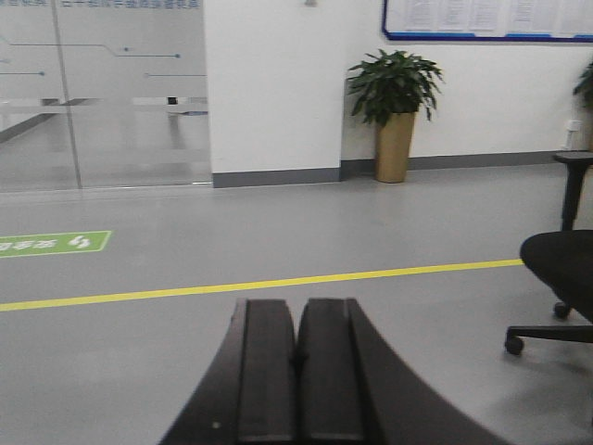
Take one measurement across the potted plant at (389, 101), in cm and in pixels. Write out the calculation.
Physical size ≈ 85.9 cm
Endpoints: (375, 165), (401, 50)
Size in the image = sqrt((401 - 375)^2 + (165 - 50)^2) = 118 px
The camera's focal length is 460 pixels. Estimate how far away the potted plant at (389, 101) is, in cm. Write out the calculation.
Distance from the camera = focal length * physical size / size in the image = 460 * 85.9 / 118 = 334.9 cm
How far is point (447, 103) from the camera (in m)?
3.692
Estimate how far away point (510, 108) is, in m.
3.832
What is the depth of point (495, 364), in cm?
154.1
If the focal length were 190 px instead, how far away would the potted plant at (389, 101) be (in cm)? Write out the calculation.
Distance from the camera = focal length * physical size / size in the image = 190 * 85.9 / 118 = 138.3 cm
